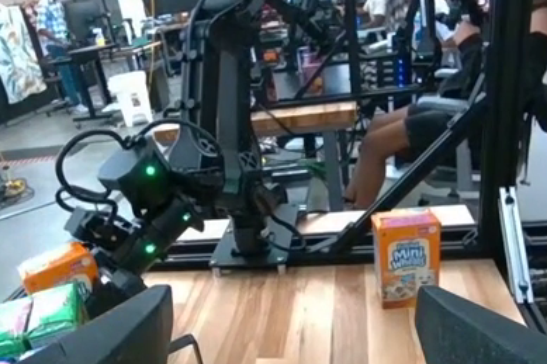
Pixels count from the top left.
Side to side, the width of the orange box seen at 404,226 is about 3.0 in.
The orange box seen at 404,226 has a depth from the camera of 21.7 in.
